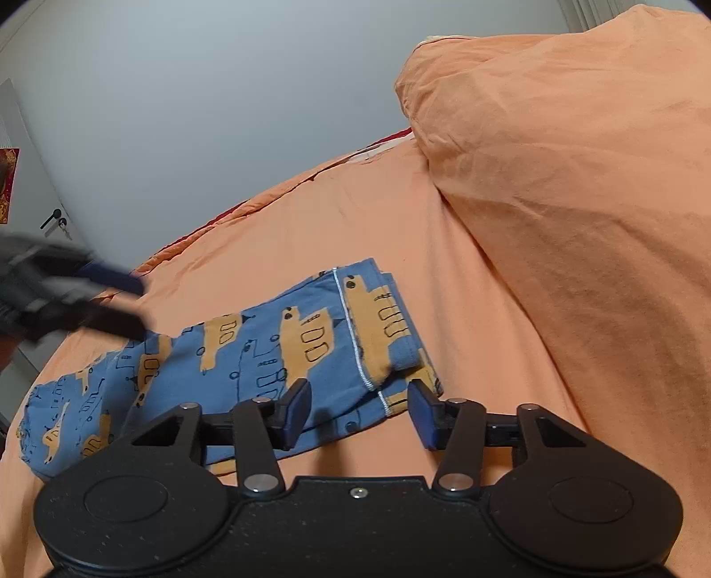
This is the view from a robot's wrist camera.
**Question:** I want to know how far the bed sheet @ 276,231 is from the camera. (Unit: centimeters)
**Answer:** 44.9 centimeters

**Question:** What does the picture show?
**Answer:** A robot gripper is in front of a blue patterned garment lying on a peach-coloured sheet, with a large mound of similar fabric on the right.

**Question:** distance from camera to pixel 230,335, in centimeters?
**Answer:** 27.2 centimeters

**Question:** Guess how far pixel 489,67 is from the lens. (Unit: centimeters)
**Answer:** 19.4 centimeters

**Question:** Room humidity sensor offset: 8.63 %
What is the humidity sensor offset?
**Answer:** 8.63 %

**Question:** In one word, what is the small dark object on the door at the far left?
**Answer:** Handle

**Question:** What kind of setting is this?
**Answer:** It is indoors, on what looks like a bed in a room with a plain pale wall.

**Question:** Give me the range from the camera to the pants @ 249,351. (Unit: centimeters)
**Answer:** 24.7 centimeters

